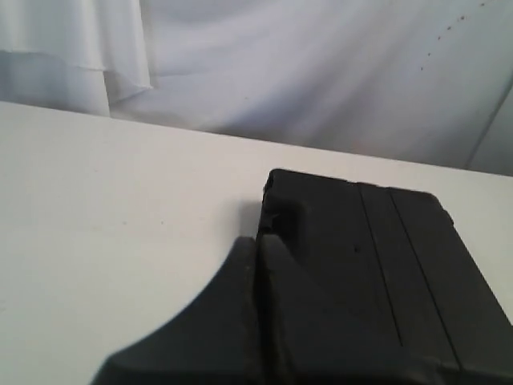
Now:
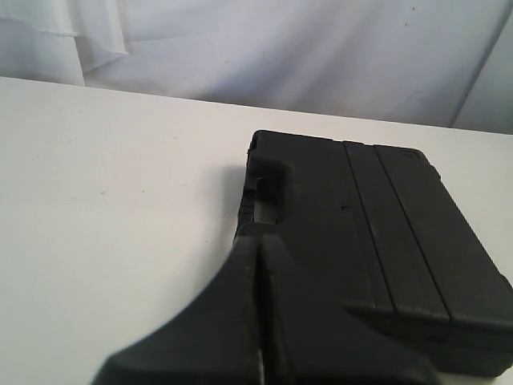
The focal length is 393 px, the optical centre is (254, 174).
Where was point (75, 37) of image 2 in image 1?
[104, 71]
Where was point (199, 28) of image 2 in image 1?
[221, 66]
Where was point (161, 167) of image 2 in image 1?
[179, 200]
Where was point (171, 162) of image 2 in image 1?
[190, 196]
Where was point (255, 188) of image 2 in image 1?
[270, 225]
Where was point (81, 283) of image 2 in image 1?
[99, 314]
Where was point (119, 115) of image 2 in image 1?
[141, 147]
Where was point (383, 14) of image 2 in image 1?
[399, 57]
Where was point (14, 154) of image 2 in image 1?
[41, 183]
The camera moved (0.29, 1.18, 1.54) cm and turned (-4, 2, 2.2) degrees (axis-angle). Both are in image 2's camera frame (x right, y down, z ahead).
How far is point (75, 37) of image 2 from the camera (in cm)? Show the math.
Match in image 1: (104, 71)
Lens distortion: small
Without the rotation = (104, 71) rotated by (4, -2, -2.2) degrees = (80, 46)
Shift in y = 46 − 37 = 9 px, too small to triangulate
Estimated depth ≈ 79.4 cm
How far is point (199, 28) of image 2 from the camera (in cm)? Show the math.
Match in image 1: (221, 66)
Lens distortion: small
Without the rotation = (221, 66) rotated by (4, -2, -2.2) degrees = (201, 37)
Shift in y = 37 − 28 = 9 px, too small to triangulate
Estimated depth ≈ 81.0 cm
